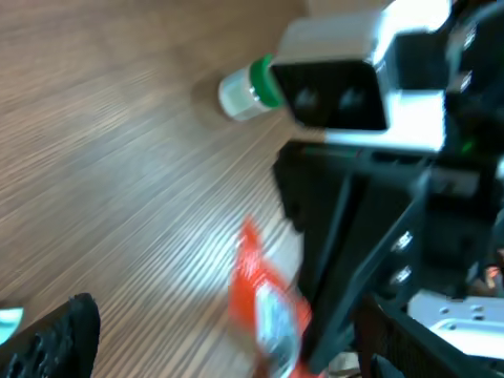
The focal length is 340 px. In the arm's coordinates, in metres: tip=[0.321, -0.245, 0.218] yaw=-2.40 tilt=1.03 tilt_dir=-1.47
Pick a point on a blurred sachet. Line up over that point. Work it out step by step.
Blurred sachet: pixel (267, 302)
Going straight down, the gripper lands at: (5, 298)
Gap right in the picture ≈ 0.013 m
Gap up in the picture ≈ 0.002 m
Picture right, in the arm's axes = (cos(yaw), sin(yaw)) = (cos(-2.40), sin(-2.40)) = (-0.737, -0.675)
Picture up, in the arm's axes = (-sin(yaw), cos(yaw)) = (0.675, -0.737)
Move = gap right · picture right + gap up · picture up = 0.013 · (-0.737, -0.675) + 0.002 · (0.675, -0.737) = (-0.008, -0.010) m
Target = tip + move = (0.321, -0.245) + (-0.008, -0.010) = (0.313, -0.255) m
Length of the move = √((-0.008)² + (-0.010)²) = 0.013 m
Already lined up (within 0.02 m)? 0.013 < 0.02, so yes
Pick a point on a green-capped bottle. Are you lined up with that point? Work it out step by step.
Green-capped bottle: pixel (246, 88)
Going straight down, the gripper lands at: (5, 298)
Gap right in the picture ≈ 0.212 m
Gap up in the picture ≈ 0.261 m
Picture right, in the arm's axes = (cos(yaw), sin(yaw)) = (cos(-2.40), sin(-2.40)) = (-0.737, -0.675)
Picture up, in the arm's axes = (-sin(yaw), cos(yaw)) = (0.675, -0.737)
Move = gap right · picture right + gap up · picture up = 0.212 · (-0.737, -0.675) + 0.261 · (0.675, -0.737) = (0.020, -0.335) m
Target = tip + move = (0.321, -0.245) + (0.020, -0.335) = (0.341, -0.580) m
Length of the move = √(0.020² + (-0.335)²) = 0.336 m
Lined up (within 0.02 m)? 0.336 ≥ 0.02, so no
